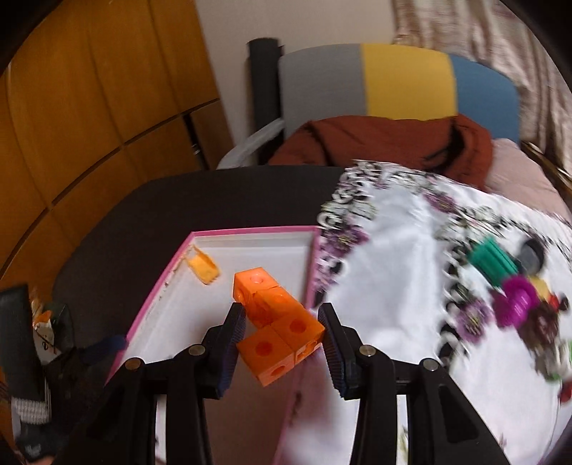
The distance between the lens and the floral cloth at 393,286 is 8.3 in.
The distance between the lens and point 365,108 is 27.6 in.
The estimated distance from the floral cloth at 393,286 to point 318,370 is 4.6 in.
Point 215,276 is at a depth of 10.4 in.
The range from the camera to point 404,165 is 19.1 in.
Of point 414,120 and point 202,108, the one sitting further away is point 202,108.
distance from point 404,165 to point 215,276 is roughly 20.9 in
Of point 155,314 and point 318,370, the one in front from the camera's view is point 318,370.
